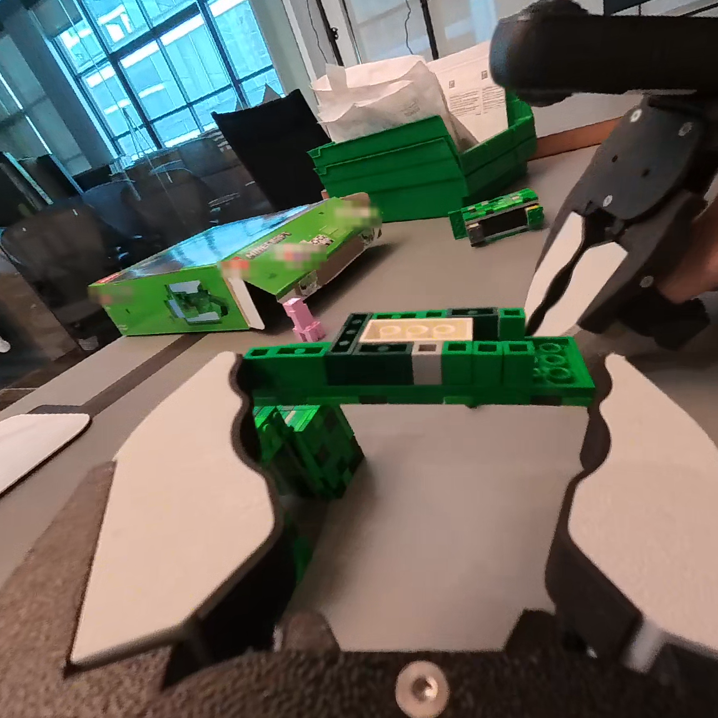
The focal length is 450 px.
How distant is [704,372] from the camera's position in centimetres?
21.0

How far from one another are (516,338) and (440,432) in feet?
0.415

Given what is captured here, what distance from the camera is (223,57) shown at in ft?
15.062

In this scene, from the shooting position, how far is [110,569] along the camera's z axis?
0.229 ft

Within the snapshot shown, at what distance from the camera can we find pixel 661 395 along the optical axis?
9.5 cm

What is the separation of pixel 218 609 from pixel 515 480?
6.57 inches

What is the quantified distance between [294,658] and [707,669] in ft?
0.165

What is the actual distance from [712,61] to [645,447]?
0.172 metres

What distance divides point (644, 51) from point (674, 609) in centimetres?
19.3

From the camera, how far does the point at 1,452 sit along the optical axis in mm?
446

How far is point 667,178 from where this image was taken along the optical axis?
0.178m

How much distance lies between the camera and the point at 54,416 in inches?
18.94

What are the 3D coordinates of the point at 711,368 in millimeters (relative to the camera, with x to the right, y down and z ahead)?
(186, 6, 210)

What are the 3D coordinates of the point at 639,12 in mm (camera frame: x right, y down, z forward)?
(1997, -2413, 3014)

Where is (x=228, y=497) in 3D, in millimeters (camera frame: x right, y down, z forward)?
(-22, 25, 80)

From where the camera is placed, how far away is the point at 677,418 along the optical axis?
0.087m

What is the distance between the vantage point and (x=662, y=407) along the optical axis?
91mm
